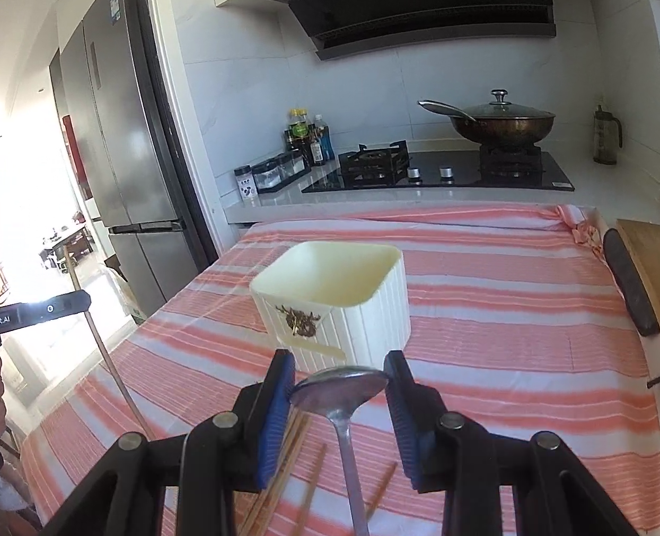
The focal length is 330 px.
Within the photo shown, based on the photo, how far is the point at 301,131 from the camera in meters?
1.206

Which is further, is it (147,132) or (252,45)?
(252,45)

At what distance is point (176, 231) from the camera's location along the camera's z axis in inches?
42.70

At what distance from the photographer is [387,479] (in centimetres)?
25.4

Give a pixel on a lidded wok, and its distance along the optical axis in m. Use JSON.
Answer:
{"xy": [502, 122], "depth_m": 0.656}

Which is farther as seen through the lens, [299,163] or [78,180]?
[78,180]

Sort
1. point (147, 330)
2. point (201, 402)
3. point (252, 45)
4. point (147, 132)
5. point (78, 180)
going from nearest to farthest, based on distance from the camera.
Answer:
point (201, 402) < point (147, 330) < point (147, 132) < point (252, 45) < point (78, 180)

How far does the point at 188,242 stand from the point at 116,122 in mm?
580

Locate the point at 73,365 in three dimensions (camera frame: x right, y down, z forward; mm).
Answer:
(-2486, 926, 2319)

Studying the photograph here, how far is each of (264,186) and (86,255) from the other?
525.4 centimetres

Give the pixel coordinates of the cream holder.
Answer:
(338, 302)

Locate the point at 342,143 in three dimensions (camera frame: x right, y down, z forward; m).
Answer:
(0.050, -0.524, 1.306)

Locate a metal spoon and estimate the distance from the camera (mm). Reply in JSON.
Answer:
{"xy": [343, 392], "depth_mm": 103}

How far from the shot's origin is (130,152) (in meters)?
1.007

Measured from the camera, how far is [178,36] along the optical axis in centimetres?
72.3

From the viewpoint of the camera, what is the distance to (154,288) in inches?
57.20

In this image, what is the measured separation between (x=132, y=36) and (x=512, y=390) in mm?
1267

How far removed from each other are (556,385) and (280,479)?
0.309 meters

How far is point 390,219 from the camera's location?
0.714 m

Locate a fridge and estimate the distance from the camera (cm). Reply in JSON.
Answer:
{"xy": [121, 143], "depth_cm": 101.4}

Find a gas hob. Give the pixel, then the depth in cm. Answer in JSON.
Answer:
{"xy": [439, 172], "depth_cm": 83.6}

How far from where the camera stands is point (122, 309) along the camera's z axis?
9.442 ft
